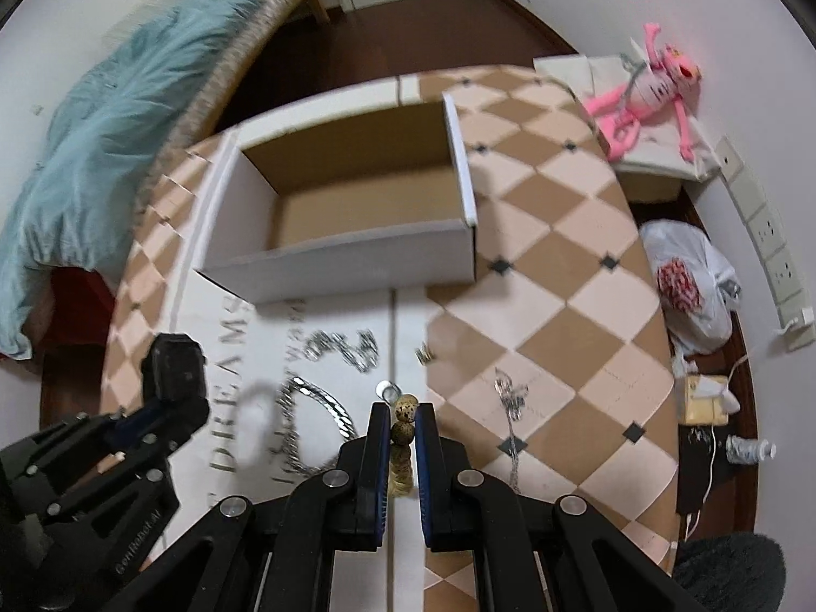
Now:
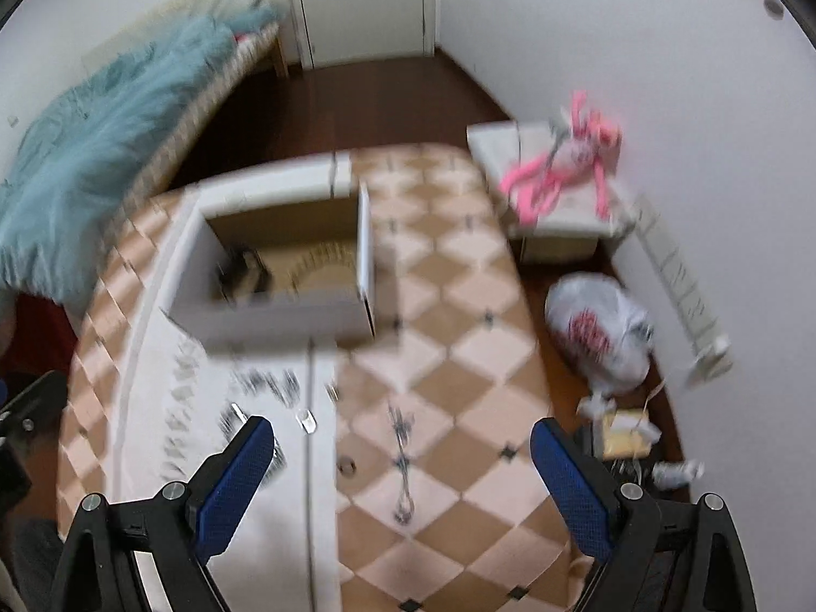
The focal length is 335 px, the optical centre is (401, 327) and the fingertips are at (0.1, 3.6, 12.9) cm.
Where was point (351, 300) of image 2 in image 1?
[450, 227]
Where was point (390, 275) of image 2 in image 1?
[486, 206]
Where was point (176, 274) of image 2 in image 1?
[213, 216]
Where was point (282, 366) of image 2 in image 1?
[356, 325]
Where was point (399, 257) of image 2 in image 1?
[494, 186]
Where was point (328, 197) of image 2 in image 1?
[399, 106]
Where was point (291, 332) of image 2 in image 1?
[367, 280]
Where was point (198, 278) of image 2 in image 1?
[242, 221]
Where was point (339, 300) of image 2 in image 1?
[433, 229]
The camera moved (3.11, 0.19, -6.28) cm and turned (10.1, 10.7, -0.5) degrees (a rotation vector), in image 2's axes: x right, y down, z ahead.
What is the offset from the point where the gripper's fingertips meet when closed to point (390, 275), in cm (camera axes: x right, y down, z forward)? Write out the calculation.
Same point in image 1: (486, 206)
Lens distortion: too large to triangulate
Depth ≈ 32.5 cm
Right of the camera = (x - centre x) · depth / focal length = (390 - 401) · 32.5 / 335 = -1.1 cm
Down from the camera = (y - centre y) · depth / focal length = (275 - 327) · 32.5 / 335 = -5.0 cm
From the fingertips = (right, down, depth) - fingertips = (-1.1, -5.0, 32.5) - (0.1, 3.6, 12.9) = (-1.2, -8.6, 19.6) cm
Between the fingers? no
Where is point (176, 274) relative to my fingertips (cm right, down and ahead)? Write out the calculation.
Same point in image 1: (213, 216)
Lens distortion: too large to triangulate
Depth ≈ 24.9 cm
Right of the camera ≈ -20.3 cm
Down from the camera ≈ -4.8 cm
From the fingertips = (right, down, depth) - fingertips = (-20.3, -4.8, 24.9) - (0.1, 3.6, 12.9) = (-20.4, -8.4, 12.0) cm
Between the fingers? no
